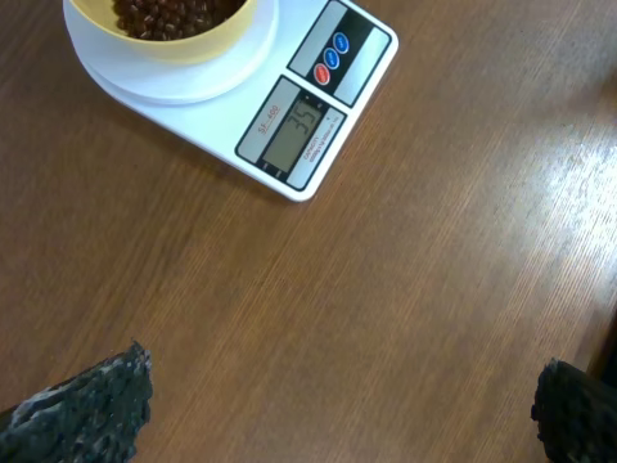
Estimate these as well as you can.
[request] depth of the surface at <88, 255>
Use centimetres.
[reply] roughly 31.1 cm
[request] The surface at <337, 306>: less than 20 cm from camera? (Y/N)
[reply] N
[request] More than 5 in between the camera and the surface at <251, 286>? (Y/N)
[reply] Y
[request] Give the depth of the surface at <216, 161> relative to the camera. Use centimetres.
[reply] roughly 31.9 cm
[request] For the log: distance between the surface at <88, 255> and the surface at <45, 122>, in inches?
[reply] roughly 4.1 in
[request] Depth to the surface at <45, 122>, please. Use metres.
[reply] roughly 0.324 m
